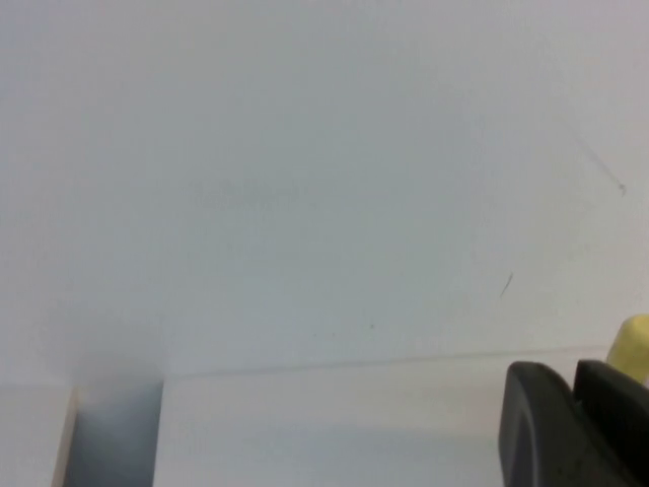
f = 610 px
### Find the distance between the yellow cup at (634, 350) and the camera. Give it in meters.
0.454 meters

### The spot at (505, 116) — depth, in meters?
0.574 meters

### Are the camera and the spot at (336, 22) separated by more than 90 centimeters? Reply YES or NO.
NO

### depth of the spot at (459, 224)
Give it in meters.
0.615 meters

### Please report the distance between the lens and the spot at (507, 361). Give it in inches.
27.9 inches

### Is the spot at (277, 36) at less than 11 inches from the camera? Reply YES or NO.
NO

